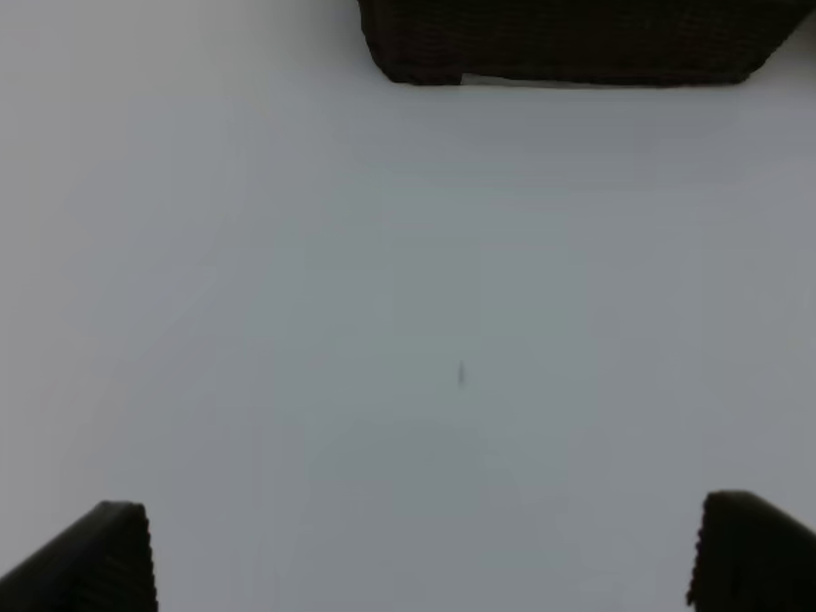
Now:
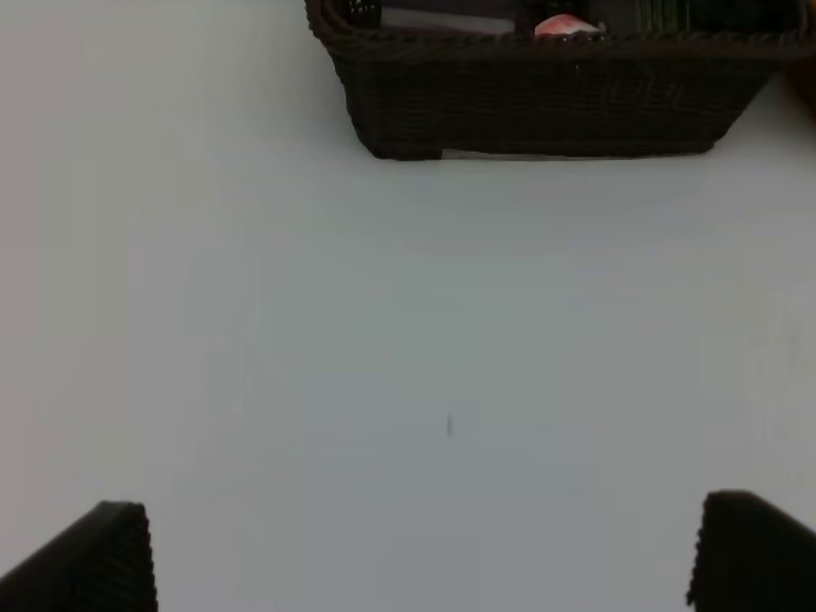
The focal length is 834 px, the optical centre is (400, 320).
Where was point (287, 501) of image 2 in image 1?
[295, 444]
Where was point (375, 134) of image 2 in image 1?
[391, 56]
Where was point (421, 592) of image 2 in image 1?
[429, 540]
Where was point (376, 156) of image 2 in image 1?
[392, 80]
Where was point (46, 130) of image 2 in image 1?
[43, 43]
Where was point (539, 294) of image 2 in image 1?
[559, 234]
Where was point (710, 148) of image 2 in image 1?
[746, 79]
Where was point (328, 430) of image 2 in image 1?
[338, 373]
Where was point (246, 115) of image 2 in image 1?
[254, 31]
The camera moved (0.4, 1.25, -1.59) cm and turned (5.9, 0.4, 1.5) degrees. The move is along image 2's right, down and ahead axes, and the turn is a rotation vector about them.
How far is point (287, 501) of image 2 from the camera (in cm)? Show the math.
In image 1: (295, 444)
Lens distortion: small
Corrected for the turn = (295, 444) rotated by (-5.9, -0.4, -1.5) degrees = (291, 536)
Shift in y = 536 - 501 = 35 px
Pixels from centre = 536 - 320 = 216 px
Depth = (focal length * move down - pixels from centre * move ahead) / shift = (834 * 1.25 - 216 * (-1.59)) / 35 = (1042.5 - (-343.44)) / 35 = 1385.94 / 35 = 39.6 cm
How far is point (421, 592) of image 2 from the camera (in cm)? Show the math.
In image 1: (429, 540)
Lens distortion: small
Corrected for the turn = (429, 540) rotated by (-5.9, -0.4, -1.5) degrees = (431, 634)
Shift in y = 634 - 592 = 42 px
Pixels from centre = 634 - 320 = 314 px
Depth = (focal length * move down - pixels from centre * move ahead) / shift = (834 * 1.25 - 314 * (-1.59)) / 42 = (1042.5 - (-499.26)) / 42 = 1541.76 / 42 = 36.7 cm
